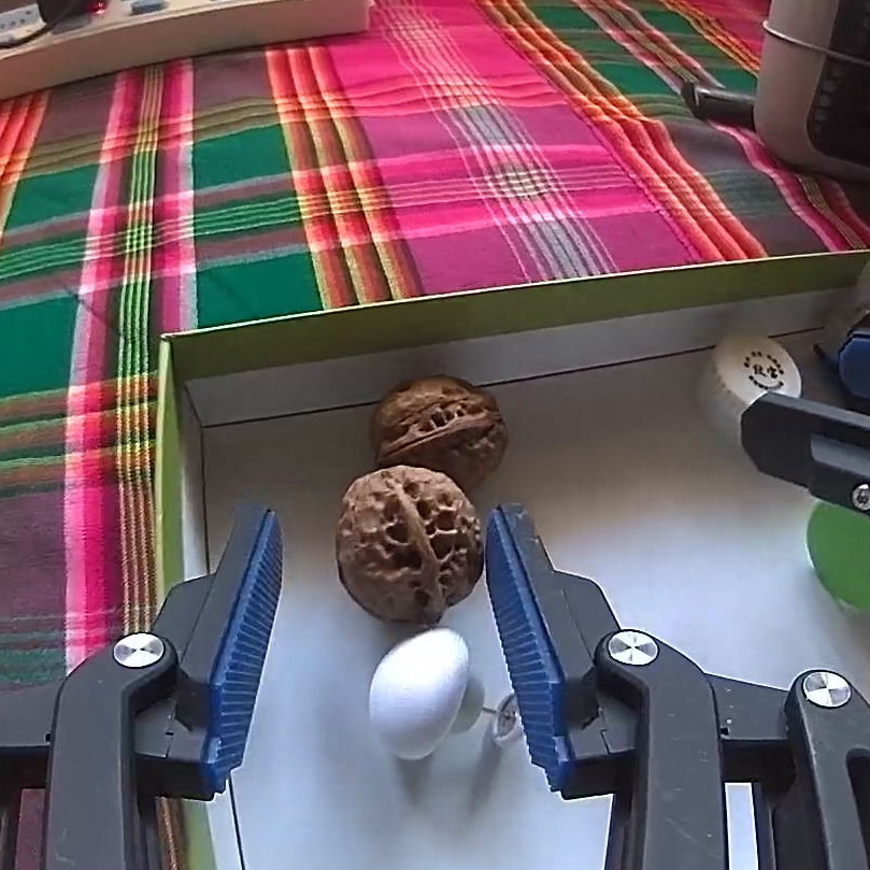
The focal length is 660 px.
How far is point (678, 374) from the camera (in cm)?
17.2
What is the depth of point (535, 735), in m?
0.077
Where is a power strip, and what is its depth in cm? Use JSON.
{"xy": [162, 17], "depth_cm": 27.9}
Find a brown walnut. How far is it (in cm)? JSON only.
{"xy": [408, 546], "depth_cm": 11.5}
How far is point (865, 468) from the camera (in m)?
0.097
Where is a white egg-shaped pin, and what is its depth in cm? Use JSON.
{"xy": [425, 693], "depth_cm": 10.1}
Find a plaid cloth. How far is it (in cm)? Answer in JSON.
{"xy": [502, 129], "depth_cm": 24.8}
